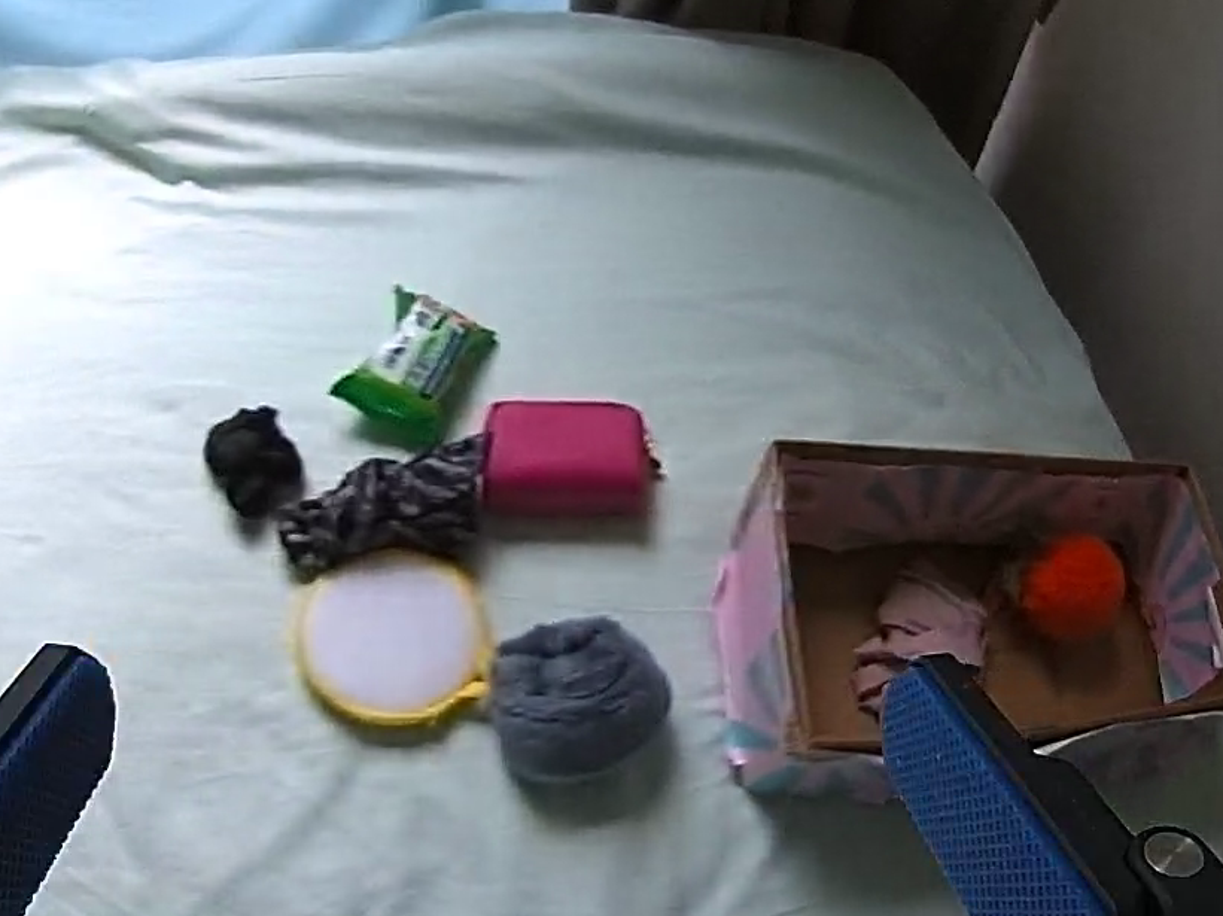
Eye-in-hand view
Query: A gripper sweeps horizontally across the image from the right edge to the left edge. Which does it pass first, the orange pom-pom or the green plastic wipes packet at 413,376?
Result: the orange pom-pom
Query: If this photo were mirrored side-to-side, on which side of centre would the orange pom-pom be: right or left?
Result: left
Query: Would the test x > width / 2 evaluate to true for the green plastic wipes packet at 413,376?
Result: no
